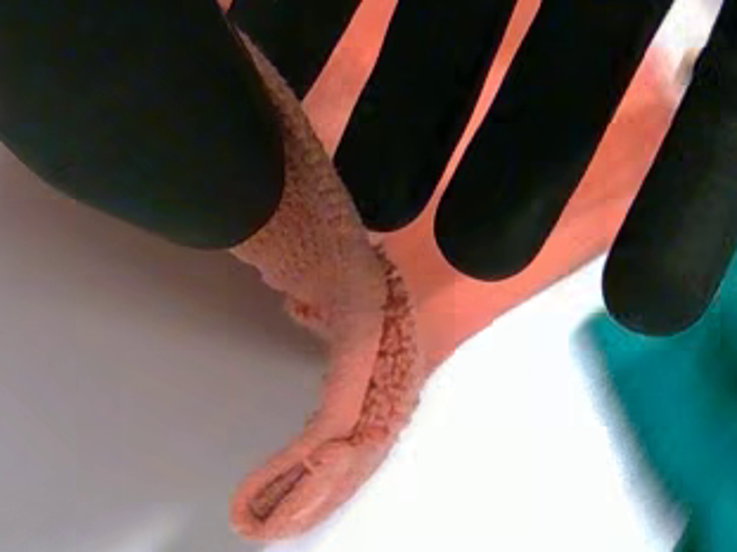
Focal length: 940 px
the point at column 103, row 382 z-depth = 180 mm
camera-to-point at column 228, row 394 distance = 199 mm
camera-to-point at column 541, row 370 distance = 279 mm
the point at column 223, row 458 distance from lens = 191 mm
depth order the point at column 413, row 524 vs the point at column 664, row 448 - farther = the point at column 664, row 448
